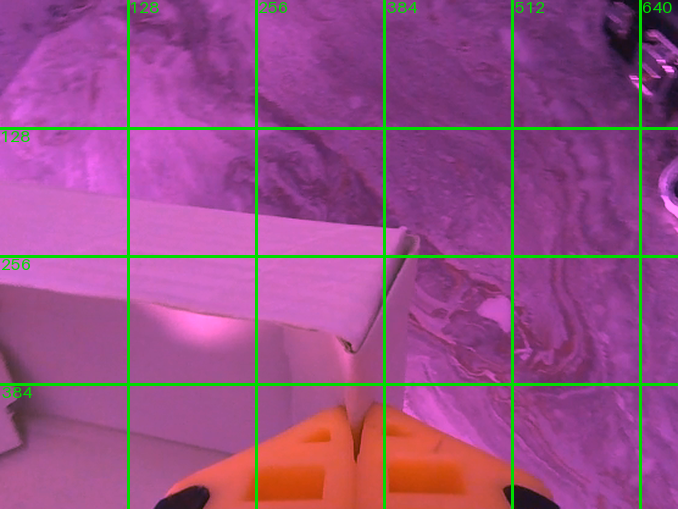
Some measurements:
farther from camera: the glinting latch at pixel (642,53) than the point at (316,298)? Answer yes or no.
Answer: yes
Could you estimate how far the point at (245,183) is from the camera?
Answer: 36.3 cm
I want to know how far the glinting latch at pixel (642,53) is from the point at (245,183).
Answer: 26.4 cm
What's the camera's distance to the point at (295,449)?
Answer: 7.5 cm
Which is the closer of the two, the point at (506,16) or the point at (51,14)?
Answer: the point at (506,16)
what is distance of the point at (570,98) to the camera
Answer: 29.3 cm
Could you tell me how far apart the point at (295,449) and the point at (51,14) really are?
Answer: 61.8 cm
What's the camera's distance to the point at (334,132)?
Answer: 34.7 cm
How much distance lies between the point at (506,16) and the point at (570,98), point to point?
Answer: 7.7 cm
